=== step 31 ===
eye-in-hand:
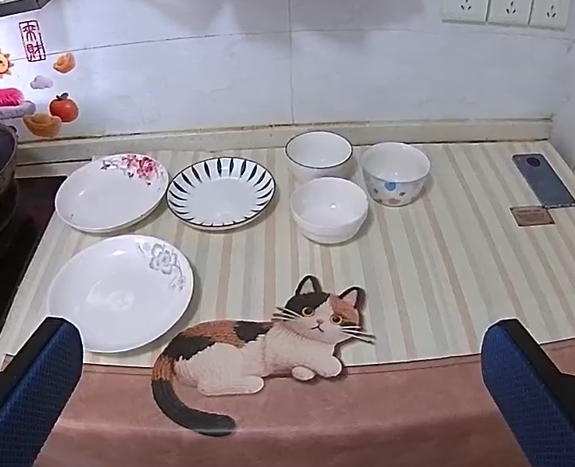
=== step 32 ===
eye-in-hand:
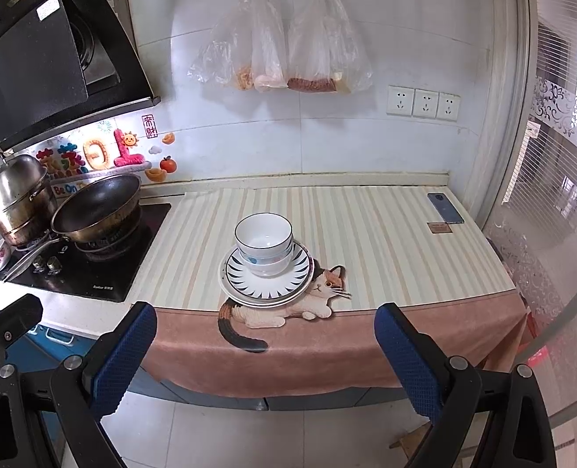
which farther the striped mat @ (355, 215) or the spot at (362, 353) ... The striped mat @ (355, 215).
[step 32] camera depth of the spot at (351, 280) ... 23.6 inches.
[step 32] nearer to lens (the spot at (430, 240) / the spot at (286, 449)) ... The spot at (430, 240).
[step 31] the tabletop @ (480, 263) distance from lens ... 27.1 inches.
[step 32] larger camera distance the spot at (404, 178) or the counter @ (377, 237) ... The spot at (404, 178).
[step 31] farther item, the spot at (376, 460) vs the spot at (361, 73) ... The spot at (361, 73).
